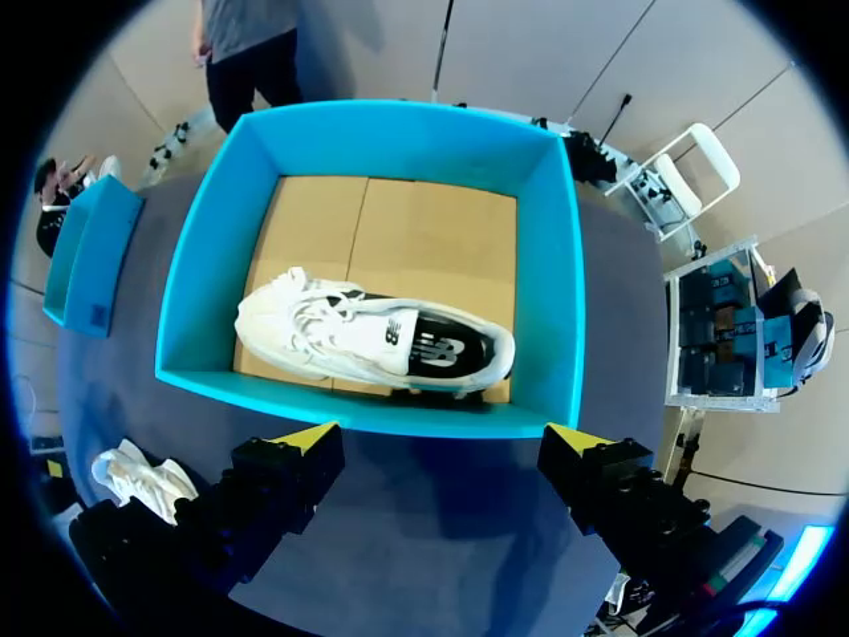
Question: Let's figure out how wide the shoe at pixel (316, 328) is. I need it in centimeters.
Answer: The shoe at pixel (316, 328): about 7.0 centimeters.

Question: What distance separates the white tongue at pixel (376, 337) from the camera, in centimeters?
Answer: Around 21.7 centimeters.

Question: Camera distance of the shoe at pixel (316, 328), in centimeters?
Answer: Close to 22.5 centimeters.

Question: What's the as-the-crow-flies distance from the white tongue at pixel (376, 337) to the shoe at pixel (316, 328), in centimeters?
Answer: Best guess: 5.8 centimeters.

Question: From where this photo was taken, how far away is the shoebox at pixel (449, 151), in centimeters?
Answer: Its depth is about 28.7 centimeters.

